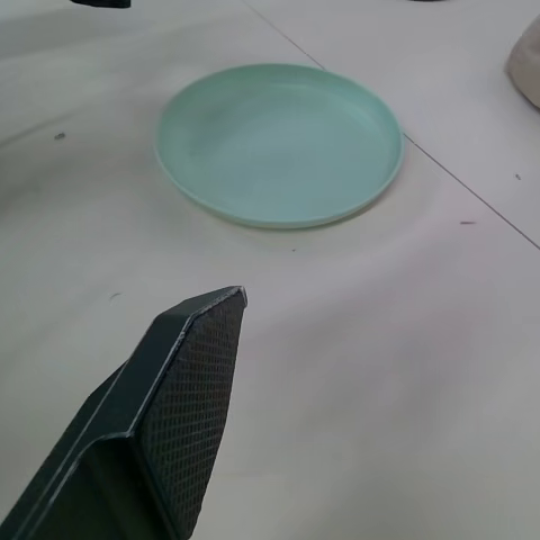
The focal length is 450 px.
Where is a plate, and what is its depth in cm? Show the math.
Position in the image: (272, 145)
Opposite edges: (156, 146), (403, 146)
Apparent size = 403 - 156 = 247 px
Physical size ≈ 19.3 cm
Distance = focal length * physical size / apparent size = 450 * 19.3 / 247 = 35.2 cm
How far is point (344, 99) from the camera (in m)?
0.406
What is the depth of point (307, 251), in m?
0.310
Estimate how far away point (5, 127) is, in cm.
35.0
